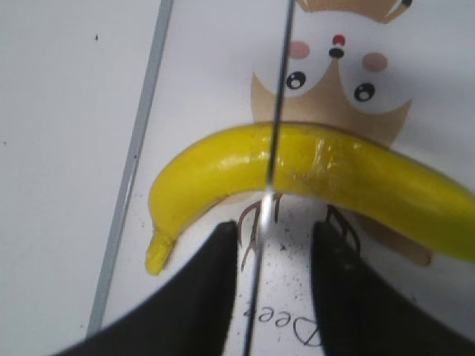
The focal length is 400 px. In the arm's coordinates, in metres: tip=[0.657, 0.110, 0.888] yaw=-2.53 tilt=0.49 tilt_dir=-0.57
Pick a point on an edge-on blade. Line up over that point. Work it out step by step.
Edge-on blade: at (286, 59)
Where the gripper would land: (308, 222)
Gap right in the image ≈ -0.012 m
Gap up in the image ≈ 0.091 m
Image right, in the arm's axes = (cos(yaw), sin(yaw)) = (cos(-2.53), sin(-2.53)) = (-0.819, -0.574)
Image up, in the arm's axes = (-sin(yaw), cos(yaw)) = (0.574, -0.819)
Move = gap right × image right + gap up × image up = -0.012 × (-0.819, -0.574) + 0.091 × (0.574, -0.819) = (0.062, -0.068) m
New position = tip + move = (0.657, 0.110) + (0.062, -0.068) = (0.719, 0.042) m
Distance to move = √(0.062² + (-0.068)²) = 0.092 m
Lined up before moving (within 0.02 m)? 0.092 ≥ 0.02, so no
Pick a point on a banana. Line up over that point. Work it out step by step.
Banana: at (330, 175)
Where the gripper would land: (308, 222)
Gap right in the image ≈ 0.013 m
Gap up in the image ≈ 0.026 m
Image right, in the arm's axes = (cos(yaw), sin(yaw)) = (cos(-2.53), sin(-2.53)) = (-0.819, -0.574)
Image up, in the arm's axes = (-sin(yaw), cos(yaw)) = (0.574, -0.819)
Move = gap right × image right + gap up × image up = 0.013 × (-0.819, -0.574) + 0.026 × (0.574, -0.819) = (0.004, -0.029) m
New position = tip + move = (0.657, 0.110) + (0.004, -0.029) = (0.661, 0.081) m
Distance to move = √(0.004² + (-0.029)²) = 0.029 m
Lined up before moving (within 0.02 m)? 0.029 ≥ 0.02, so no
